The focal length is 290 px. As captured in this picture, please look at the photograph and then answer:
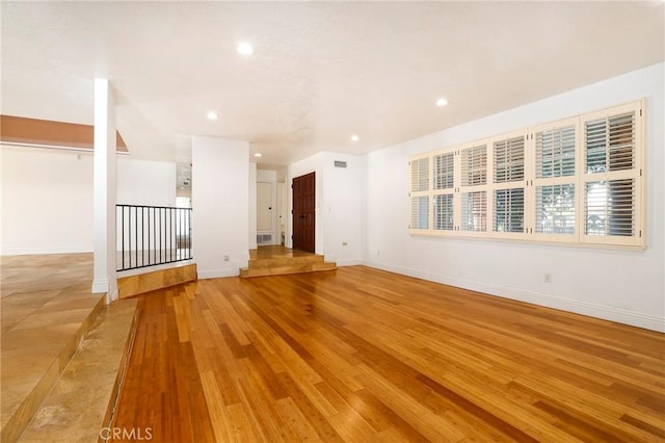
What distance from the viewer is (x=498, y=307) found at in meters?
3.77

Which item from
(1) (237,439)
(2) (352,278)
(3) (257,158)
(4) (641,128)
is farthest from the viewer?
(3) (257,158)

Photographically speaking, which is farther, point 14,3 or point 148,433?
point 14,3

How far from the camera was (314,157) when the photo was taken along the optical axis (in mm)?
7180

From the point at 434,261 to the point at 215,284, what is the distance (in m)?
3.99

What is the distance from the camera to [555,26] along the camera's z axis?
2.36 m

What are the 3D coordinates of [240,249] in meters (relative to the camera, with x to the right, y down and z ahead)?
(-1.88, 0.56, 5.84)

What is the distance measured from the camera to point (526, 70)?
306 cm

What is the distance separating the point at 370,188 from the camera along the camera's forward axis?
22.9 feet

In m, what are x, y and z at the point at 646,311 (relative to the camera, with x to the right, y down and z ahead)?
(3.33, 0.95, 3.03)

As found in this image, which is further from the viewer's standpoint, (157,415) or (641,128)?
(641,128)

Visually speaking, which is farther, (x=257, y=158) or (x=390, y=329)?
(x=257, y=158)

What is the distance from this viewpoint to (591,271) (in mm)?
3412

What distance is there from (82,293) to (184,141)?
354 centimetres

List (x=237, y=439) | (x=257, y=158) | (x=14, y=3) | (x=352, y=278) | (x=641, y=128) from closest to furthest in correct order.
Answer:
(x=237, y=439), (x=14, y=3), (x=641, y=128), (x=352, y=278), (x=257, y=158)

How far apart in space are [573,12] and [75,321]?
477 centimetres

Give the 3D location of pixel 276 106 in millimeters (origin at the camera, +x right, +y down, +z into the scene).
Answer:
(-791, -1634, 4062)

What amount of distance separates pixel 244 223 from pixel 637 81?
6.01 metres

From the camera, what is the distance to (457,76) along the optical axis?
3.18 metres

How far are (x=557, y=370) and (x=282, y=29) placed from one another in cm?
350

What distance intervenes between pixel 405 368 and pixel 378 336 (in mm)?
629

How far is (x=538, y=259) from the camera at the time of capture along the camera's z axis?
12.7 feet

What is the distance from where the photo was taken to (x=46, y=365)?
174 centimetres
